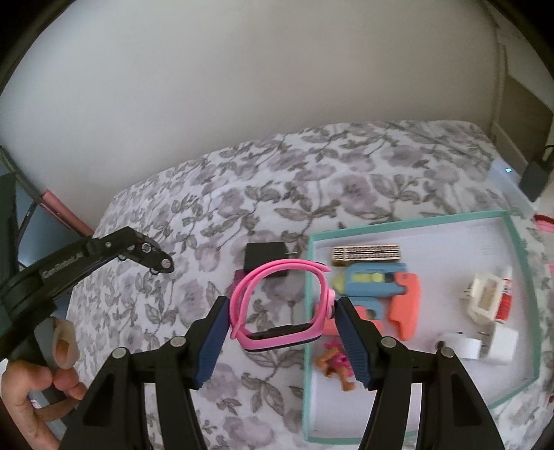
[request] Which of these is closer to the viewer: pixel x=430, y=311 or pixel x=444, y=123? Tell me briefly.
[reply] Closer: pixel x=430, y=311
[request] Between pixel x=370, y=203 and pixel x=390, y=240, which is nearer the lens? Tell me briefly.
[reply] Should be pixel x=390, y=240.
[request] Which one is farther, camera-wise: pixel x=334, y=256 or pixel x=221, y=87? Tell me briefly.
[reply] Pixel x=221, y=87 sits farther back.
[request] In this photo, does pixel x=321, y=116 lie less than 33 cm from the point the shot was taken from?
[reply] No.
